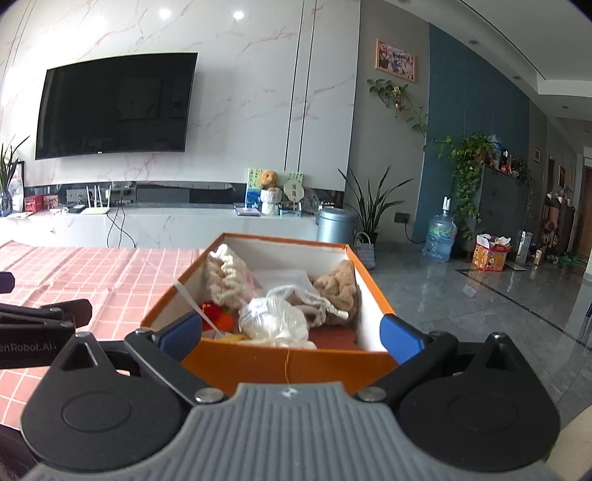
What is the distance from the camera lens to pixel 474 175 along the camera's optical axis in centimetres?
210.2

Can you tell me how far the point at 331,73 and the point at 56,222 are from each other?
2.258 meters

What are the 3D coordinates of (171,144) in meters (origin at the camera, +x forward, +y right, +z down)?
(1.591, -0.780, -0.678)

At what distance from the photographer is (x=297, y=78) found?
175.9 cm

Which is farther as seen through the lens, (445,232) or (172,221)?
(445,232)

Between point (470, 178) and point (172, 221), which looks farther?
point (470, 178)

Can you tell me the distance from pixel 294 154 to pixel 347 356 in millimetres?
1905

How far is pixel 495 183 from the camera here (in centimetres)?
214.8

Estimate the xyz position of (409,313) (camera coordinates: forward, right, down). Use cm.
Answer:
(134.9, 62.1, 33.6)

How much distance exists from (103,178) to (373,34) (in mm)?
2447

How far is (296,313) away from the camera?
0.297 m

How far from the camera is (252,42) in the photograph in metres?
1.584

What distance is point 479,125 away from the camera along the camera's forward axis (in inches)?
89.37

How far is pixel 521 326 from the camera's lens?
46.73 inches

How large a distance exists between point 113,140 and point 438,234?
8.764ft

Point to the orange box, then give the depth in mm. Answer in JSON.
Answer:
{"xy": [289, 366], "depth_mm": 187}

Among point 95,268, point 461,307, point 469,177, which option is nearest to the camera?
point 95,268

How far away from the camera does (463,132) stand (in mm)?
2239
